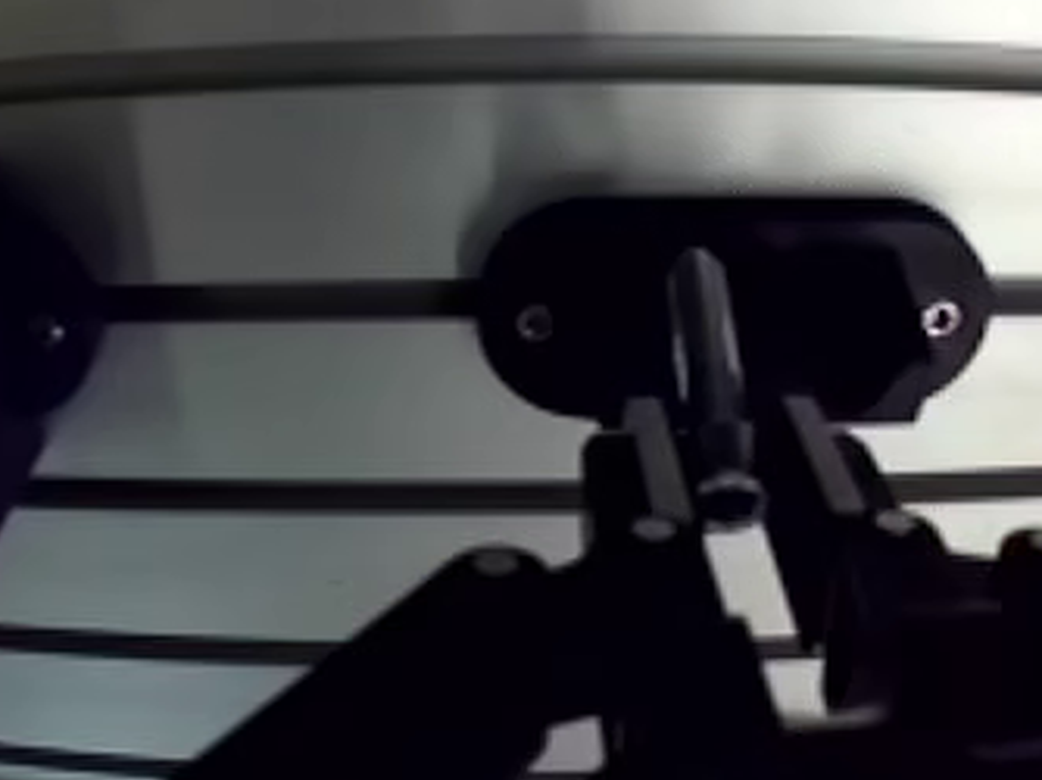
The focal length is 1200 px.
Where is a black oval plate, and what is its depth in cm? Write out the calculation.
Location: (881, 310)
Opposite edges: (475, 308), (996, 308)
Span in the image = 996 - 475 = 521 px
Real span ≈ 10.5 cm
Distance from the camera = focal length * real span / span in the image = 1200 * 10.5 / 521 = 24.2 cm
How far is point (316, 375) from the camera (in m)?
0.252
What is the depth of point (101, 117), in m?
0.224
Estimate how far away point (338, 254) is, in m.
0.237
